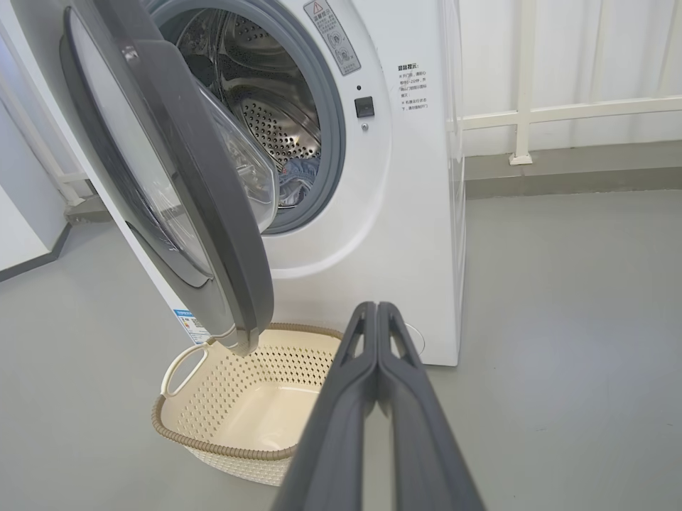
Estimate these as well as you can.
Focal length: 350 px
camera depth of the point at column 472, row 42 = 102 centimetres
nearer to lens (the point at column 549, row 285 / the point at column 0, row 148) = The point at column 549, row 285
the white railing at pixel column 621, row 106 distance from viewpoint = 99 centimetres
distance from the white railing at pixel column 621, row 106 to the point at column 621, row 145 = 18 centimetres
